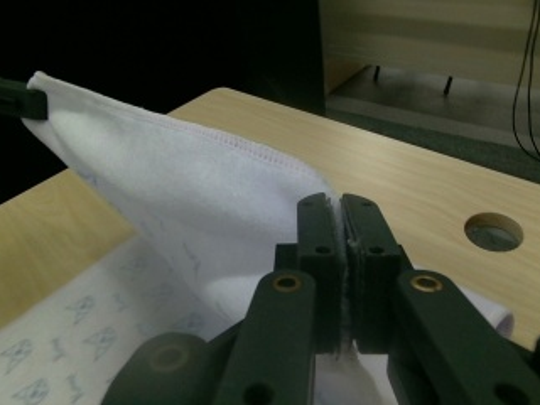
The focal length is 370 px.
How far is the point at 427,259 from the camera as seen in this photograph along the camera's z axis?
0.31 m

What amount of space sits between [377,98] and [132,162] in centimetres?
177.9

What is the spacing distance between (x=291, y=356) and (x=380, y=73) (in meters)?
2.16

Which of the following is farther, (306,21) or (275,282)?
(306,21)

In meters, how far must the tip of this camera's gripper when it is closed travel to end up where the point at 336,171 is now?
0.33

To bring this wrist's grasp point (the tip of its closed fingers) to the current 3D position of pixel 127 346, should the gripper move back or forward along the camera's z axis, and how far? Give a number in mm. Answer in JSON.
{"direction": "forward", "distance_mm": 214}

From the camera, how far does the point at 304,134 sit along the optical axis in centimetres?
51.2

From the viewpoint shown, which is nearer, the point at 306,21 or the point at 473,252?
the point at 473,252

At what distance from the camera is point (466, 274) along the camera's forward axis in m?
0.29

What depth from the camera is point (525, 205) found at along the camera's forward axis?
1.089 feet

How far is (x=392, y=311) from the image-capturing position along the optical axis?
7.3 cm

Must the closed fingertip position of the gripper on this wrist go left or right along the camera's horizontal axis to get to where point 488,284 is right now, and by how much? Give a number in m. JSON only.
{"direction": "right", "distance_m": 0.159}

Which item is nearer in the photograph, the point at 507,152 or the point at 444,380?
the point at 444,380

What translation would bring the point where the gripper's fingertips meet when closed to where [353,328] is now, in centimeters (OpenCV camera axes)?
(0.0, 1.9, -3.1)

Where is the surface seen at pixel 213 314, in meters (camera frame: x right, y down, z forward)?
(-0.049, 0.099, 0.328)

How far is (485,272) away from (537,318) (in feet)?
0.16

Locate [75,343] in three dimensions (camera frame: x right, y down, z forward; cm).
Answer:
(-17.4, 12.7, 34.3)

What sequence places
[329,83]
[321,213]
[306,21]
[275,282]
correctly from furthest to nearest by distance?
[329,83], [306,21], [321,213], [275,282]

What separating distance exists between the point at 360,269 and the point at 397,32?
5.184 feet

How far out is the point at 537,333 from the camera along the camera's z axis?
0.25 metres

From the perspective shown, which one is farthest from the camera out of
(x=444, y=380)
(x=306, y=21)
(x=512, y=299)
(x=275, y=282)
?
(x=306, y=21)

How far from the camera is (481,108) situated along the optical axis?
1534 mm

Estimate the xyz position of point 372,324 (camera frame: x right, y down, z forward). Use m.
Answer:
(0.022, 0.026, 0.076)

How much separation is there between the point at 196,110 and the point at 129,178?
468 millimetres

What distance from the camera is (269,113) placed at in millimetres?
580

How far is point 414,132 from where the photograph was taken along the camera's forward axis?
1535 mm

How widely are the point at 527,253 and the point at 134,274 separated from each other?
1.219ft
